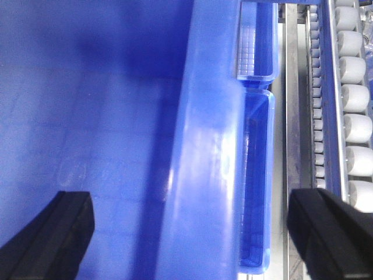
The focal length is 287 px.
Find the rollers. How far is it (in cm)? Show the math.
Position in the image: (356, 81)
Opposite edges: (352, 57), (352, 84)
Size in pixels = 84 − 57 = 27 px
Actual size ≈ 3.2 cm
Depth = focal length × actual size / size in pixels = 287 × 3.2 / 27 = 34.0 cm
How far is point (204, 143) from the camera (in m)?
0.124
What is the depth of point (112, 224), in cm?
25.6
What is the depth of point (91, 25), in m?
0.246
